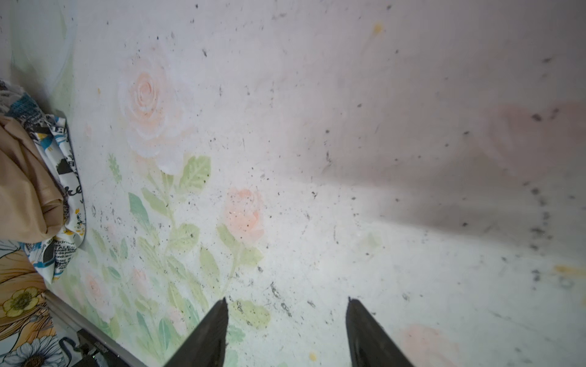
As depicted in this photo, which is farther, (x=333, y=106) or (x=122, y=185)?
(x=122, y=185)

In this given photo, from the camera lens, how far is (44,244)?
29.9 centimetres

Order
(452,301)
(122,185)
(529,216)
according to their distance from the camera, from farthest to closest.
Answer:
(122,185), (452,301), (529,216)

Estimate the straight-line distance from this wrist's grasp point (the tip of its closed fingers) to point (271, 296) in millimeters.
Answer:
96

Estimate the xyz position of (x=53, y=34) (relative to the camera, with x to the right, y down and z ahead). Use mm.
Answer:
(-291, -186, 256)

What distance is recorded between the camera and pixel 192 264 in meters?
0.226

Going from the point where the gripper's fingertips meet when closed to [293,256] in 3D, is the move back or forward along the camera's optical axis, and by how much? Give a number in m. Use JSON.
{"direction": "forward", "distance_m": 0.069}

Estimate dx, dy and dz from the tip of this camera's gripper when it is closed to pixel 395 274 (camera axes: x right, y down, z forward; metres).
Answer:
(0.070, -0.002, 0.037)

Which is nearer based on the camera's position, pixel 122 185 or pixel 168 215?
pixel 168 215

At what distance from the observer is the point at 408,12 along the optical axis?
0.103 meters

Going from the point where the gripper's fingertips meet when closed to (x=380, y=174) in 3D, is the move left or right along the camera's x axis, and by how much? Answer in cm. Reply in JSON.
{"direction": "right", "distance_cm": 5.7}

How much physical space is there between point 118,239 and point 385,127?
1.172 feet

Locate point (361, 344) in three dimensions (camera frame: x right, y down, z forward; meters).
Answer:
(0.027, 0.051, 0.074)

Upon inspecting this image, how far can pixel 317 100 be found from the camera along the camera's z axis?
0.429ft

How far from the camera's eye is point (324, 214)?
14.4cm

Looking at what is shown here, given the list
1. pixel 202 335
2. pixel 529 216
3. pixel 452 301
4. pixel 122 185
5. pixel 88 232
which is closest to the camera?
pixel 202 335

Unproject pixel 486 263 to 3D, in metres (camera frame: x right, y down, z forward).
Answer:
(0.106, 0.035, 0.109)

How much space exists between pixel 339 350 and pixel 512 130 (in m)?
0.171

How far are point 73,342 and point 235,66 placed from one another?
2.123 feet

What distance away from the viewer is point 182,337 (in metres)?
0.268

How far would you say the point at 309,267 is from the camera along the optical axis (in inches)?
6.27

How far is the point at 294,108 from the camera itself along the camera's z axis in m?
0.139

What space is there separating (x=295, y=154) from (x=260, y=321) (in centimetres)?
15.2

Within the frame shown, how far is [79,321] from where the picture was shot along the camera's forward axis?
459 millimetres

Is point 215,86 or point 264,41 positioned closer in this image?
point 264,41

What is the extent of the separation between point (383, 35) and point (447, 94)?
0.144ft

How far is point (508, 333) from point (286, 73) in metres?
0.191
